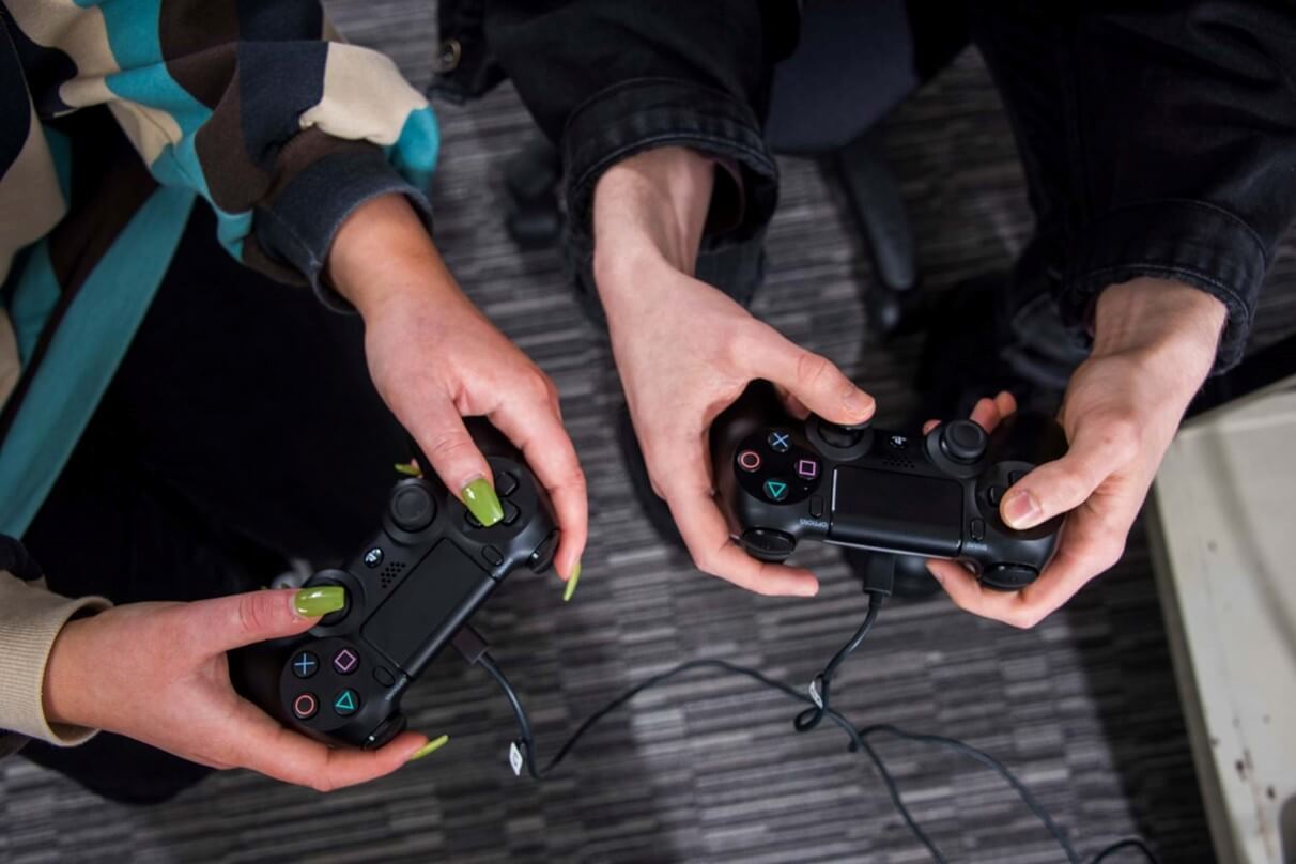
Q1. What's the depth to the black game controller seen at (882, 488) in centimeters? No need to be exact.
A1. 55

Q2. Does the point at (118, 271) appear deeper in the image than the point at (680, 685)? (yes/no)
A2. No.

Q3. How far off is the point at (648, 257) from whoever took this picture in centimeters? No need to be exact.
A3. 56

Q4. what depth is the point at (63, 649) at
Give it in centimeters. No need to be exact.
A4. 50

Q5. Not the pixel distance, the real one: how far is the black game controller seen at (882, 488) from the point at (63, 649) in centimeters? No need to be exact.
A5. 36

